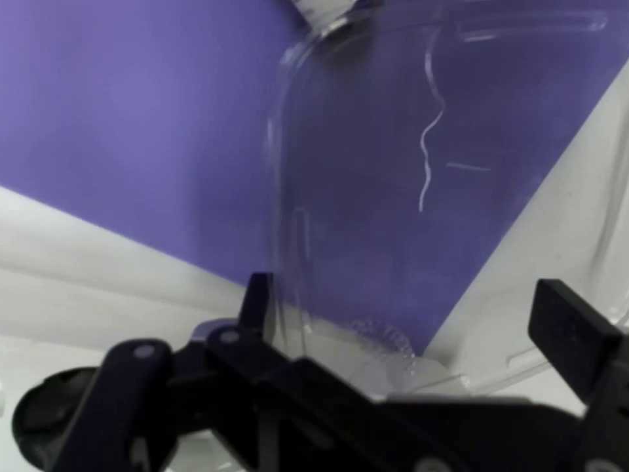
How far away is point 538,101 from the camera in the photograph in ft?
0.658

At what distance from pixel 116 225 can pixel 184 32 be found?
2.67 inches

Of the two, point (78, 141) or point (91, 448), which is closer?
point (91, 448)

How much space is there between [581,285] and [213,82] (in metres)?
0.211

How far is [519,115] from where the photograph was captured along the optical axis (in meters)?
0.200

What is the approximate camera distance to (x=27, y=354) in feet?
0.445

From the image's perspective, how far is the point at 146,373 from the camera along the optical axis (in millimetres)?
99

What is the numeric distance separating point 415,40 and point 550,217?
11.1 centimetres

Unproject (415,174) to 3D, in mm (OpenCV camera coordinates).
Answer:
(41, -25, 195)

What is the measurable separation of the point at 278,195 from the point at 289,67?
0.045 metres

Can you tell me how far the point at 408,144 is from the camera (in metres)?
0.189

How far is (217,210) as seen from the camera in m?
0.175

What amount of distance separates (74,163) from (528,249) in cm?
19.7

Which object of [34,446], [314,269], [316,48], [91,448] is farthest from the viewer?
[314,269]

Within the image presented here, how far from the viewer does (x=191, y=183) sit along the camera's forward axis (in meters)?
0.168

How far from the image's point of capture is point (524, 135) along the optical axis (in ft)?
0.672

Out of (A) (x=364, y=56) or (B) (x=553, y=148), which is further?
(B) (x=553, y=148)

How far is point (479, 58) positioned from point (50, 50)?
148mm

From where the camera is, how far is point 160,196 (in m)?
0.167

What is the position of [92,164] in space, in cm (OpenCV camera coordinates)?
(-7.2, -2.3, 15.7)

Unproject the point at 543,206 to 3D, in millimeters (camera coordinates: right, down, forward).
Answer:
(106, -14, 224)

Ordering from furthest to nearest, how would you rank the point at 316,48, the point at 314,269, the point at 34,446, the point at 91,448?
the point at 314,269 → the point at 316,48 → the point at 34,446 → the point at 91,448
